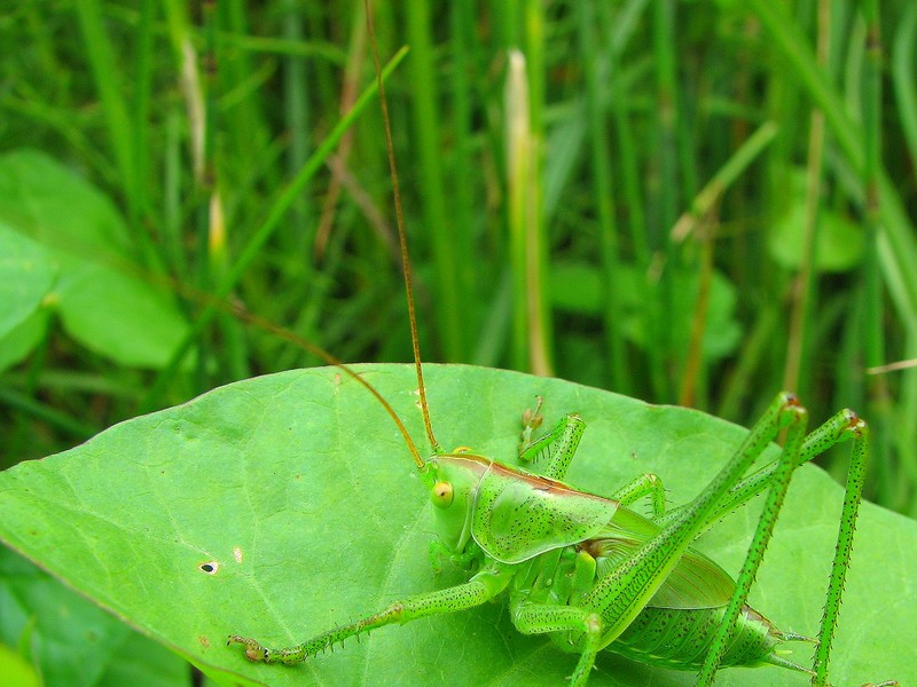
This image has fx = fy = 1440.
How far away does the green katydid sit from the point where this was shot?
The camera is 11.9 cm from the green katydid.
